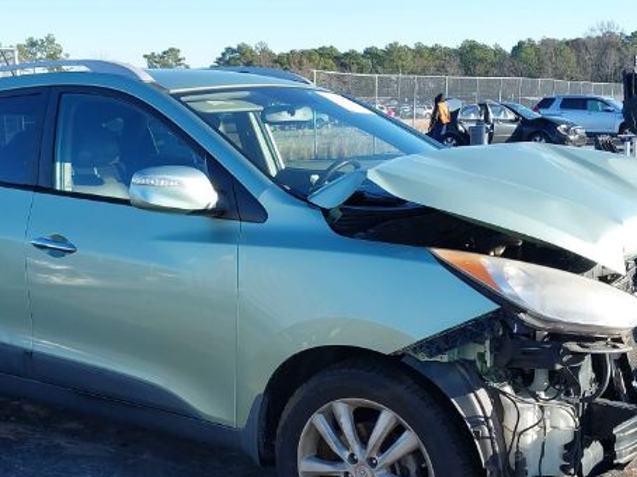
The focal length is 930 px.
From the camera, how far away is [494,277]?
315cm

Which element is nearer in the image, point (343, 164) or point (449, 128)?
point (343, 164)

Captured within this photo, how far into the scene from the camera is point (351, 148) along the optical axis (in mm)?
4542

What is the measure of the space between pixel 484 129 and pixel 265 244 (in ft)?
17.6

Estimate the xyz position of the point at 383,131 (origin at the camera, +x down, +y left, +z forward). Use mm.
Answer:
(-554, -338, 4894)

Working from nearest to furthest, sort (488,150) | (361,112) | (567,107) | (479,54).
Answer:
(488,150) < (361,112) < (567,107) < (479,54)

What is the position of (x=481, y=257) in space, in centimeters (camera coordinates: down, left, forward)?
(7, -57, 325)

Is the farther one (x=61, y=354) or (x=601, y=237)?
(x=61, y=354)

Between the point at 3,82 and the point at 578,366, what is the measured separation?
3.13m

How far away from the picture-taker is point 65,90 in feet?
14.4

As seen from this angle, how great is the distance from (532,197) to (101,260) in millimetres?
1838

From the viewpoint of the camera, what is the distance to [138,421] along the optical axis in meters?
4.10

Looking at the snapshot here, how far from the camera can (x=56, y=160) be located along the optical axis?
435cm

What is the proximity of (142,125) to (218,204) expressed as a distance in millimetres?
666

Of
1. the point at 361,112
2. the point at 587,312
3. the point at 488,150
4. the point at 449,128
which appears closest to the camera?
the point at 587,312

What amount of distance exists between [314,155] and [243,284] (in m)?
0.94

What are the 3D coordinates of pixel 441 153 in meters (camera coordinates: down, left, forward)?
(-0.35, -0.51, 3.94)

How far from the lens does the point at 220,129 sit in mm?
4006

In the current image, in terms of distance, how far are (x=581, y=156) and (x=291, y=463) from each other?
6.30ft

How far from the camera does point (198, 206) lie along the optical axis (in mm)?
3648

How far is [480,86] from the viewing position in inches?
1549

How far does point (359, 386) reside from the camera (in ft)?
11.0
